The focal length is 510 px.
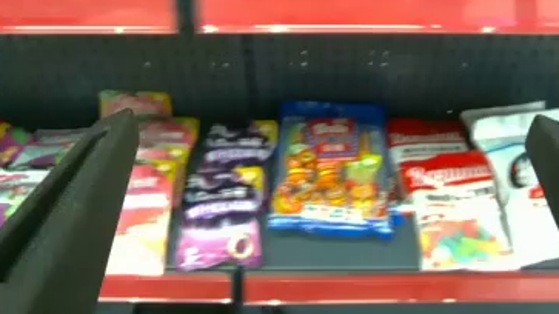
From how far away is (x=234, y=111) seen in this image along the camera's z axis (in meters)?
0.83

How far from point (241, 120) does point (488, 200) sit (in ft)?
1.28

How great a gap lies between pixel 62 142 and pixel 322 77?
1.368ft

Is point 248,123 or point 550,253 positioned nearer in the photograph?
point 550,253

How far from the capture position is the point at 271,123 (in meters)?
0.79

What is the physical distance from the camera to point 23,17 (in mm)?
361

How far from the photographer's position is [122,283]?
0.65 metres

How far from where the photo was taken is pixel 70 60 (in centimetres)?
77.2

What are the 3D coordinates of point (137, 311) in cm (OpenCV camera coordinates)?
(-27.7, 30.3, 100.3)

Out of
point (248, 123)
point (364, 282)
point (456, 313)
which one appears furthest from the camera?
point (456, 313)

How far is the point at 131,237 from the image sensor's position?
66.4cm

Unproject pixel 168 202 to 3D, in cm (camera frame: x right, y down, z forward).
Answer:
(-14.9, 6.1, 68.6)

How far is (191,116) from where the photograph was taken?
2.754 feet

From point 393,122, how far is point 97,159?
73.9 cm

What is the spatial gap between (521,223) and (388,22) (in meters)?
0.44

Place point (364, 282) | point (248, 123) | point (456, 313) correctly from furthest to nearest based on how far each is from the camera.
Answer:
point (456, 313) > point (248, 123) > point (364, 282)

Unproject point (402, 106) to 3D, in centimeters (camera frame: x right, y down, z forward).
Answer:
(19.9, -8.1, 81.6)

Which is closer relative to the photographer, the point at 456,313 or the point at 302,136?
the point at 302,136

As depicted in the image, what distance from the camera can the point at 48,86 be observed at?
80.8 cm

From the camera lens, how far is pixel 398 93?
794 mm

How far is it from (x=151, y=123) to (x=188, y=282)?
27.4 centimetres

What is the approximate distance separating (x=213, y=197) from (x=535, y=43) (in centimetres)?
51.3

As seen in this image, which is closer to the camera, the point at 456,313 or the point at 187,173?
the point at 187,173
